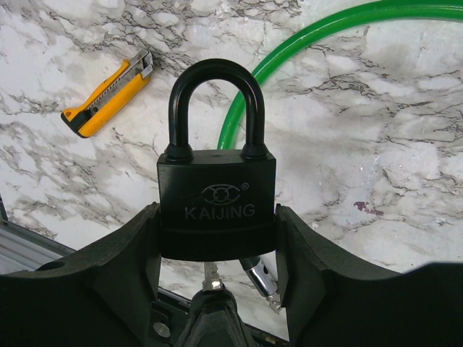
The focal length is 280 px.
Query: From the camera, how far is the black padlock at (218, 193), in metres? Use a full sentence.
Result: Seen from the camera, the black padlock at (218, 193) lies at a depth of 0.122 m.
Query: Along whichever side is longest, how long is the black padlock at (218, 193), in metres? Use a full sentence.
Result: Judging from the image, the black padlock at (218, 193) is about 0.088 m long.
Query: How far is it from the yellow-and-black utility knife at (85, 119) over to the glossy green hose at (359, 16), in metres? Use a full sentence.
Result: distance from the yellow-and-black utility knife at (85, 119) to the glossy green hose at (359, 16) is roughly 0.273 m
Query: Does the black padlock at (218, 193) fit in 0.1 m of space side to side? Yes or no?
Result: yes
